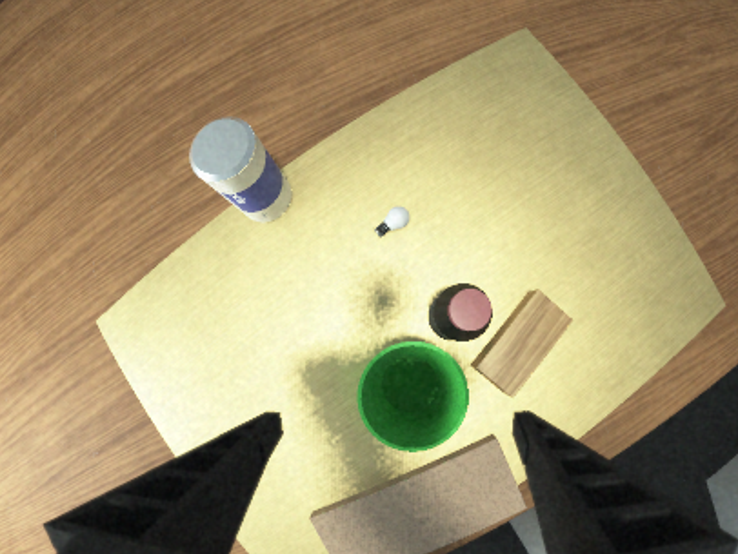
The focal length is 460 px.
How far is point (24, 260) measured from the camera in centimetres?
46.6

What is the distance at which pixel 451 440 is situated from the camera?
0.411 meters

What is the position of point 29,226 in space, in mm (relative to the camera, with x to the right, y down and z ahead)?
(-428, -76, 472)

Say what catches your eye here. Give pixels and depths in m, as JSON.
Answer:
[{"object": "bottle", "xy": [460, 313], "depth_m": 0.317}, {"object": "can", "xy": [240, 168], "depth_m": 0.319}, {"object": "box", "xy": [420, 509], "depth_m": 0.384}, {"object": "cup", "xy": [413, 396], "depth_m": 0.415}, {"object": "bulb", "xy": [393, 220], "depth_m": 0.422}, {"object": "block", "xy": [522, 342], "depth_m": 0.386}]

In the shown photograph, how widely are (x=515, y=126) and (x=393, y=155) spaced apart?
0.132 metres

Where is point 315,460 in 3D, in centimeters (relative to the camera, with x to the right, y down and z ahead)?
(-5.4, 17.5, 41.6)

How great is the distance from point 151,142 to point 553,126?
0.440 meters

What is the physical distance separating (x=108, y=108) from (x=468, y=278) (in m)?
0.473

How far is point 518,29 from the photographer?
18.30 inches

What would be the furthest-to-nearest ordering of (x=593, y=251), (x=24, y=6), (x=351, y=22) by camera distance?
(x=24, y=6) → (x=351, y=22) → (x=593, y=251)

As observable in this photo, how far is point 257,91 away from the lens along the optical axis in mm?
471

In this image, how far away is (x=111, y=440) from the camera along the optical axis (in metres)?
0.431

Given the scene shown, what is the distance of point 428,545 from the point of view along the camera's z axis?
37.8cm

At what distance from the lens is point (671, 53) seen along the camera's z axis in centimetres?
45.4

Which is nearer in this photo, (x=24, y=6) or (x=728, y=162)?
(x=728, y=162)

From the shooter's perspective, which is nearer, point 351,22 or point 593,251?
point 593,251

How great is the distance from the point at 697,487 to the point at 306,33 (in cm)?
155.5

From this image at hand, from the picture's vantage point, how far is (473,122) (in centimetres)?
45.0
